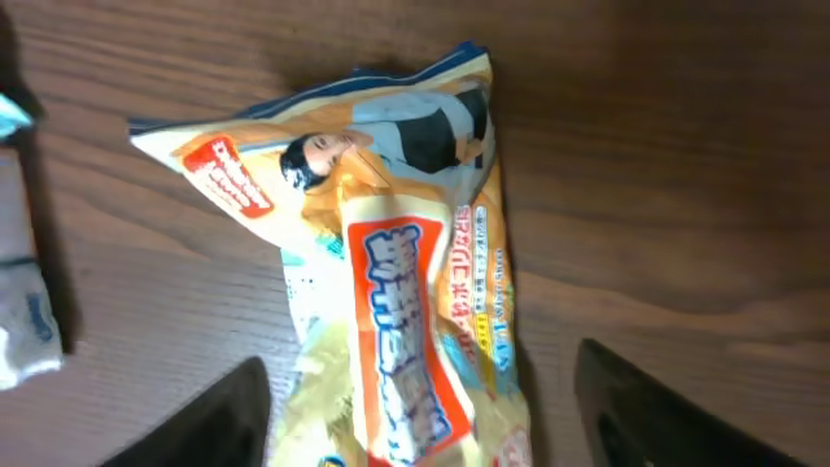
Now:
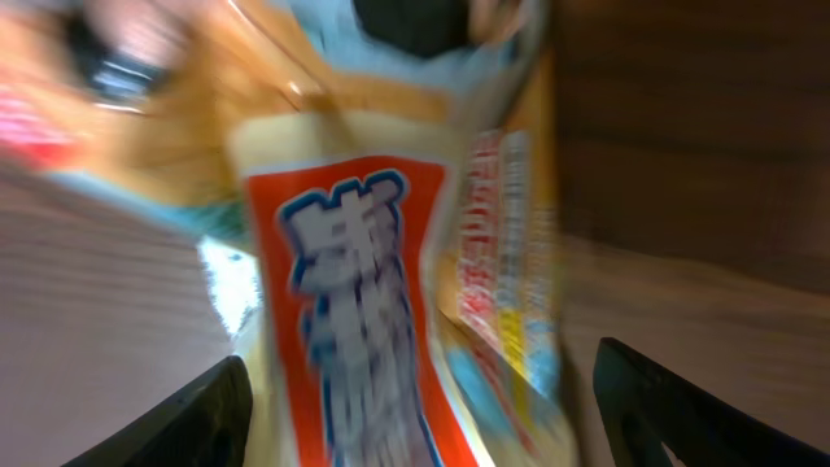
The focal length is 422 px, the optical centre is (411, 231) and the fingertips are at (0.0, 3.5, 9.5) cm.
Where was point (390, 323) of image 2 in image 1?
[412, 306]
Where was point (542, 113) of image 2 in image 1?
[494, 197]
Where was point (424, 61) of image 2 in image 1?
[432, 172]
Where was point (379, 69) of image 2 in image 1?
[412, 176]
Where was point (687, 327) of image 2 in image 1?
[604, 335]
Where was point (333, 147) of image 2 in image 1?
[389, 211]
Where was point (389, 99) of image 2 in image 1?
[416, 189]
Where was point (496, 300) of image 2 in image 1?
[474, 308]
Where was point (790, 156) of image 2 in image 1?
[655, 223]
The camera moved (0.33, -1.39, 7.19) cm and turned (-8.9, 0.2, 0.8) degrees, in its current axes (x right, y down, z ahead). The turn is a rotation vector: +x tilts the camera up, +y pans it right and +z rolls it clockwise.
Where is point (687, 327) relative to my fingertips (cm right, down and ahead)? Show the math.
Same point in image 1: (604, 335)
Lens distortion: small
With the camera's turn undone = (604, 335) rotated by (8.9, -0.2, -0.8) degrees = (598, 265)
Shift in x = 598 - 687 = -89 px
Pixels from centre = 598 - 411 = 187 px
Depth = (focal length * move right - pixels from centre * move ahead) / shift = (422 * 0.33 - 187 * 7.19) / (-89) = (139.26 - 1344.53) / (-89) = -1205.27 / (-89) = 13.5 cm
Right of the camera ≈ 9.0 cm
Down from the camera ≈ 3.1 cm
From the fingertips = (right, down, depth) - fingertips = (9.0, 3.1, 13.5) - (0.0, 3.5, 9.5) = (9.0, -0.4, 4.0) cm
Between the fingers? no
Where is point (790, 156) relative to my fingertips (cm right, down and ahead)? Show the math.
Same point in image 1: (655, 223)
Lens distortion: small
With the camera's turn undone = (655, 223) rotated by (8.9, -0.2, -0.8) degrees = (656, 153)
Shift in x = 656 - 790 = -134 px
Pixels from centre = 656 - 411 = 245 px
Depth = (focal length * move right - pixels from centre * move ahead) / shift = (422 * 0.33 - 245 * 7.19) / (-134) = (139.26 - 1761.55) / (-134) = -1622.29 / (-134) = 12.1 cm
Right of the camera = (x - centre x) * depth / focal length = (790 - 411) * 12.1 / 422 = 10.9 cm
Down from the camera = (y - centre y) * depth / focal length = (156 - 231) * 12.1 / 422 = -2.2 cm
From the fingertips = (right, down, depth) - fingertips = (10.9, -2.2, 12.1) - (0.0, 3.5, 9.5) = (10.9, -5.7, 2.6) cm
Between the fingers? no
